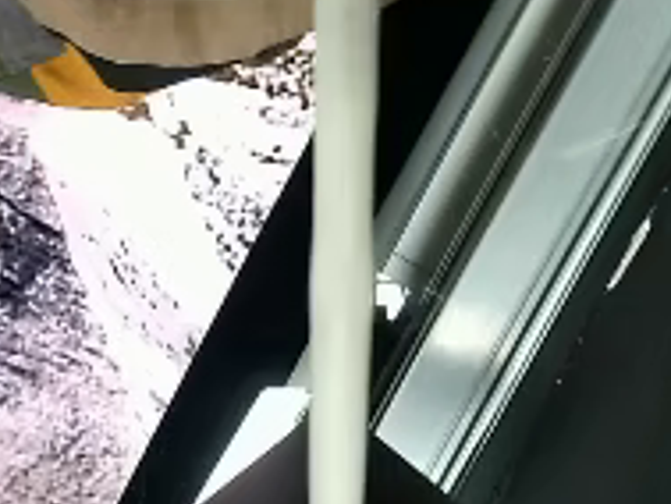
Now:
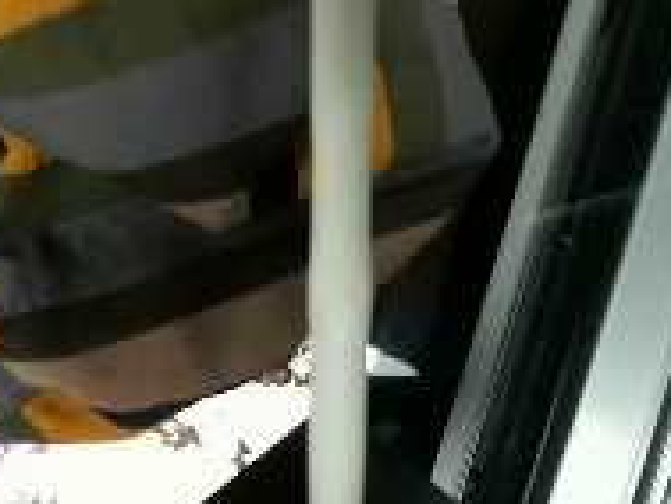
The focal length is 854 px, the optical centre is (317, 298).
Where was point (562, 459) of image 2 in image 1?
[488, 228]
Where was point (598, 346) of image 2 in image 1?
[540, 132]
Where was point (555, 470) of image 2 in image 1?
[480, 236]
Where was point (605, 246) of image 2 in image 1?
[564, 42]
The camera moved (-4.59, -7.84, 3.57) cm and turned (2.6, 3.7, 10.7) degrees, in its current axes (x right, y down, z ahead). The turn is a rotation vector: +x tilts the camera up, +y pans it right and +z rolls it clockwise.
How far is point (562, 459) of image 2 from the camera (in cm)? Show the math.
Match in image 1: (488, 228)
Lens distortion: small
Without the rotation = (488, 228) rotated by (-2.6, -3.7, -10.7) degrees = (419, 242)
Disparity in y = 242 − 459 = -217 px
Pixels from centre = 242 − 298 = -56 px
Depth = (focal length × move down − pixels from centre × move ahead) / disparity = (854 × (-7.84) − (-56) × 3.57) / (-217) = (-6695.36 − (-199.92)) / (-217) = -6495.44 / (-217) = 29.9 cm
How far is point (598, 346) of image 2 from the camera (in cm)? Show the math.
Match in image 1: (540, 132)
Lens distortion: small
Without the rotation = (540, 132) rotated by (-2.6, -3.7, -10.7) degrees = (450, 141)
Disparity in y = 141 − 346 = -205 px
Pixels from centre = 141 − 298 = -157 px
Depth = (focal length × move down − pixels from centre × move ahead) / disparity = (854 × (-7.84) − (-157) × 3.57) / (-205) = (-6695.36 − (-560.49)) / (-205) = -6134.87 / (-205) = 29.9 cm
